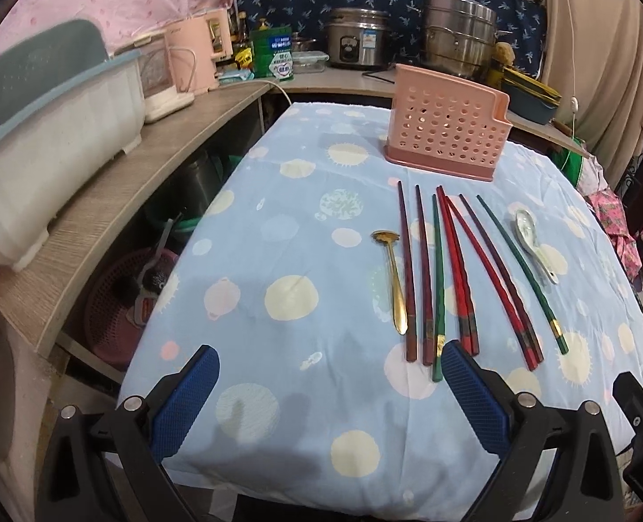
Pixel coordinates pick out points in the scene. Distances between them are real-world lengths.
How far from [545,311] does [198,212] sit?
691mm

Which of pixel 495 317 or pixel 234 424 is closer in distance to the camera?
pixel 234 424

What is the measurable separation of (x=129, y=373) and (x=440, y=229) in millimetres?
348

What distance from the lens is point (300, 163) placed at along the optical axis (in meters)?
0.363

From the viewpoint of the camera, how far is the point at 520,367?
179 mm

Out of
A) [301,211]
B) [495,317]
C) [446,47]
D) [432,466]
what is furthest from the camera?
[446,47]

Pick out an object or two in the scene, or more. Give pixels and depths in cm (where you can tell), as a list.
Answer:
- white tub (57,155)
- green box (279,57): 61.8 cm

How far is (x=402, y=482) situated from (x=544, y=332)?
19.8 centimetres

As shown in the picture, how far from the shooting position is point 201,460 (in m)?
0.139

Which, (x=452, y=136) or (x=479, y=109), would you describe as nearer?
(x=479, y=109)

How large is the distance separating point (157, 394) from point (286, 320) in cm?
14.9

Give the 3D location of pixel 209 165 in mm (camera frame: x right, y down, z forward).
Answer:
(-282, -240, 614)

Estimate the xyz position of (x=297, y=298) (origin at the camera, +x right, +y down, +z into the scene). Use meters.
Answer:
(-0.020, 0.032, 0.229)

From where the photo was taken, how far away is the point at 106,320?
47.5 cm

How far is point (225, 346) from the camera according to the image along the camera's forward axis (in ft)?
0.656

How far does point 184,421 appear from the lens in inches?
2.91

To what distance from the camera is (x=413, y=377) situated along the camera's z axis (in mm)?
184

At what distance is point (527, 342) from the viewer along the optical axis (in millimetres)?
189
